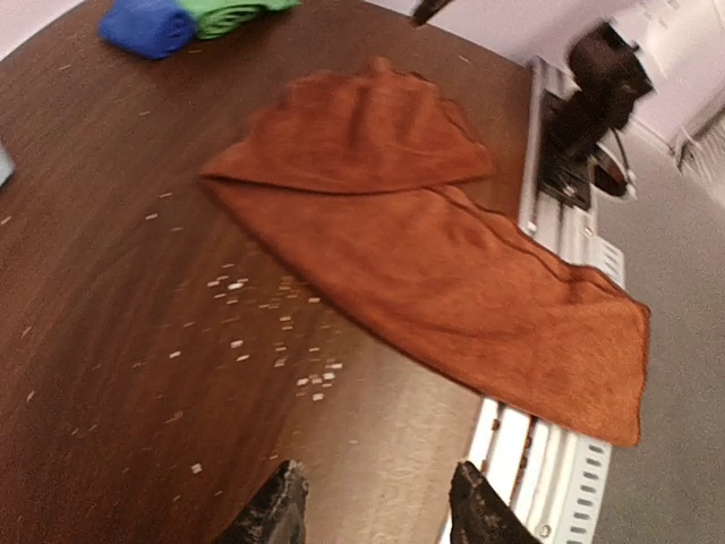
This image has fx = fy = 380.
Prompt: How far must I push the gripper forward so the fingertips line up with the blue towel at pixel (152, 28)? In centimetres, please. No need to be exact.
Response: 30 centimeters.

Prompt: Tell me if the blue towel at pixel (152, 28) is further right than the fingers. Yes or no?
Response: No.

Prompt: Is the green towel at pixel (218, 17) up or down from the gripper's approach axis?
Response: Up.

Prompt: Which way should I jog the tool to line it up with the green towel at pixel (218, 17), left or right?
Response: Left.

